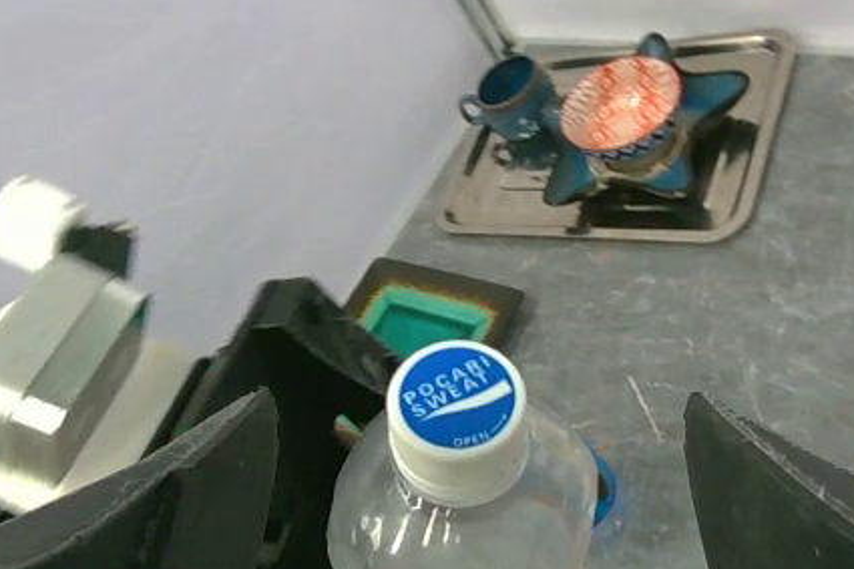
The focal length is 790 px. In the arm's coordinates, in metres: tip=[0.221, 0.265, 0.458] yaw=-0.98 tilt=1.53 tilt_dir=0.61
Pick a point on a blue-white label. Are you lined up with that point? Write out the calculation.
Blue-white label: pixel (457, 393)
Where the gripper would land if lowered vertically: (521, 450)
Gap right in the picture ~ -0.012 m
Gap up in the picture ~ 0.014 m
Picture right, in the arm's axes = (cos(yaw), sin(yaw)) = (cos(-0.98), sin(-0.98)) = (0.557, -0.830)
Picture up, in the arm's axes = (-sin(yaw), cos(yaw)) = (0.830, 0.557)
Move = gap right * picture right + gap up * picture up = -0.012 * (0.557, -0.830) + 0.014 * (0.830, 0.557) = (0.005, 0.018) m
Target = tip + move = (0.221, 0.265) + (0.005, 0.018) = (0.226, 0.283) m
Length of the move = sqrt(0.005**2 + 0.018**2) = 0.019 m
Lined up (within 0.02 m)? 0.019 < 0.02, so yes
